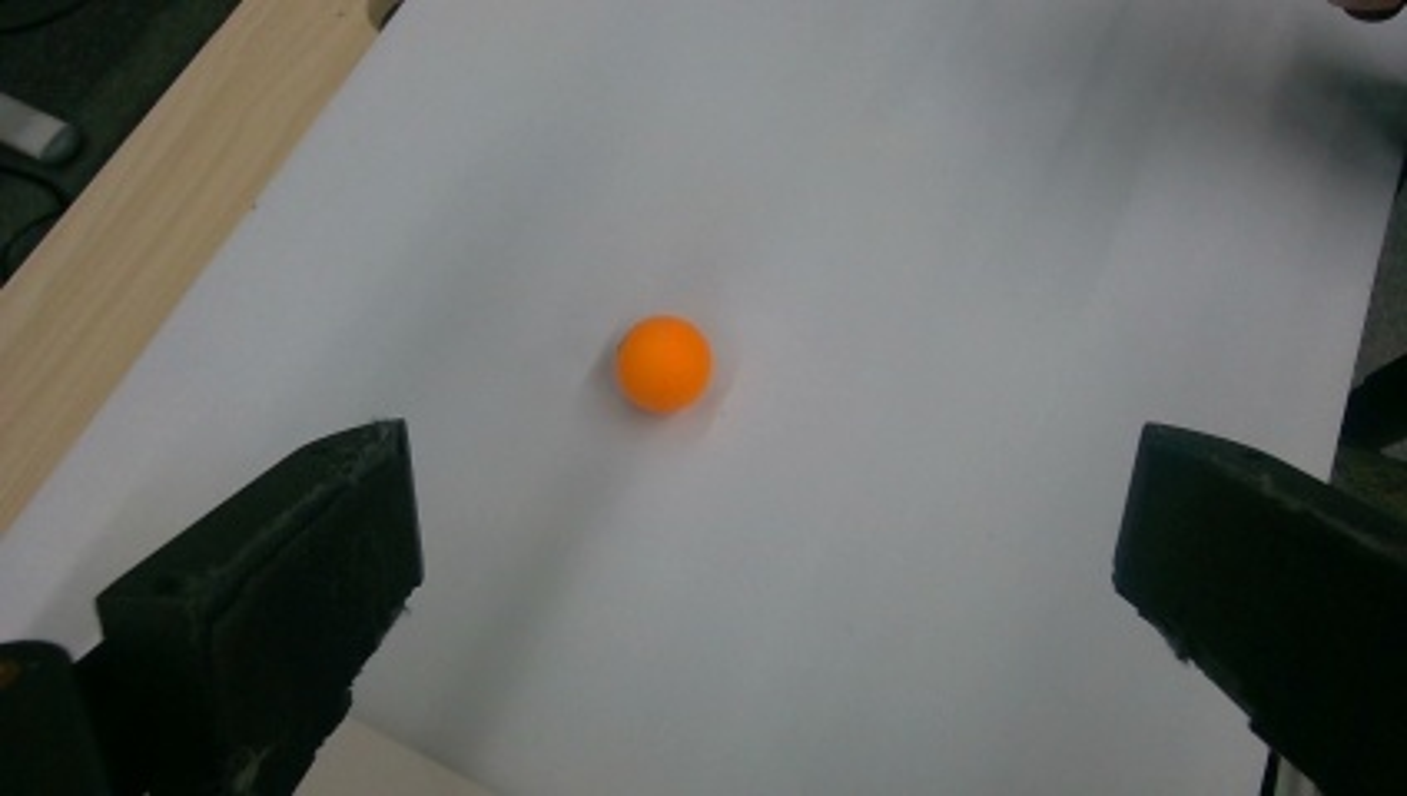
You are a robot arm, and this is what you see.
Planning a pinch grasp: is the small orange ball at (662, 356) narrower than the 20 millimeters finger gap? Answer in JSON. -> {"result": false}
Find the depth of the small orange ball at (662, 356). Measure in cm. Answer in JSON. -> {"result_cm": 29.0}
